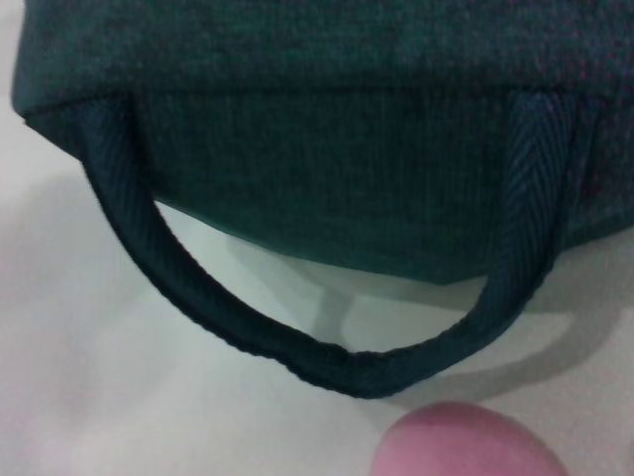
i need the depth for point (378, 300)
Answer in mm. 296 mm
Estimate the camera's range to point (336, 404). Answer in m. 0.276 m
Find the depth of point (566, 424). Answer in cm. 24.1 cm
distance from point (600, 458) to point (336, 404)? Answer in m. 0.109 m
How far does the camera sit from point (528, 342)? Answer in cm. 26.7 cm
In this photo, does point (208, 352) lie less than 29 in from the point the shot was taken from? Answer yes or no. Yes
